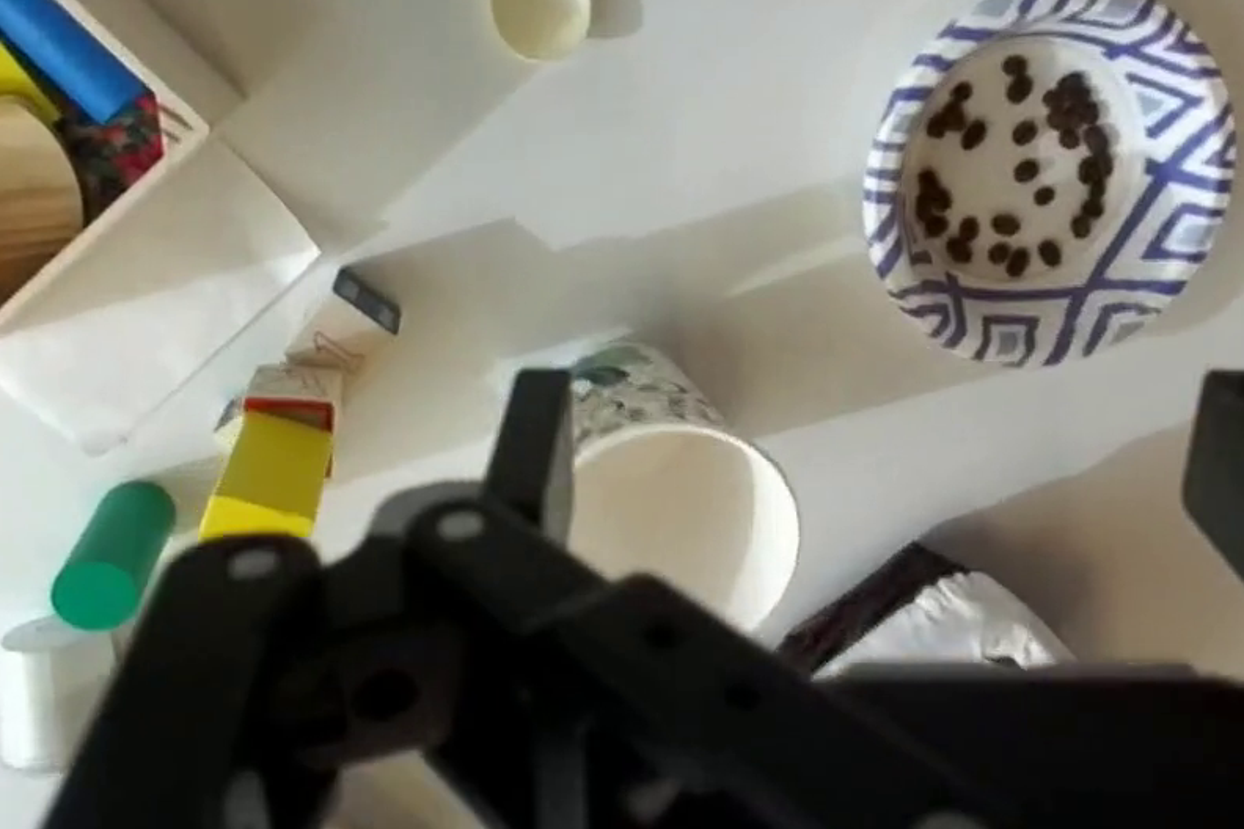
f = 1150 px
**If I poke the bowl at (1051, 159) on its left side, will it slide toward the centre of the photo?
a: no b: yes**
a

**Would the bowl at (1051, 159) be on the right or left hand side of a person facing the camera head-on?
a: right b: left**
b

